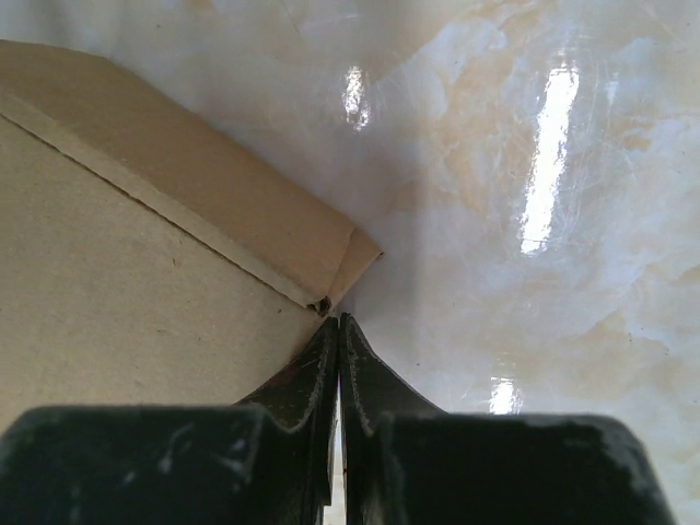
depth from camera for point (x=676, y=334)
Answer in centimeters. Roughly is fine. Answer in JSON. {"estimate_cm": 14}
Point (x=50, y=74) is how far from the camera? Answer in centimeters. Roughly is fine. Answer in JSON. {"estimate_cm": 10}
how much behind point (x=57, y=86) is point (x=373, y=125)
Answer in centimeters. Roughly is fine. Answer in JSON. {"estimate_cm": 3}
Tell me the distance from the camera to point (x=197, y=30). Answer in centimeters. Roughly is fine. Answer in JSON. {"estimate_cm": 12}
Now find how far point (x=50, y=74) is from point (x=373, y=125). Answer in centimeters. Roughly is fine. Answer in JSON. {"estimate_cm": 8}
